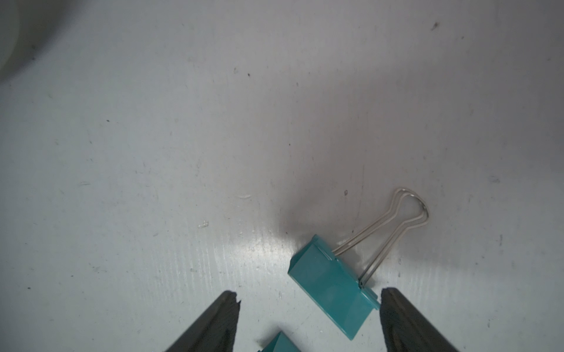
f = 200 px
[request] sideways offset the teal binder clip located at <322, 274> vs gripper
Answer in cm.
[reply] 1.4 right
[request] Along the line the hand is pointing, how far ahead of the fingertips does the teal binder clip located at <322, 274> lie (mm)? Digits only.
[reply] 16
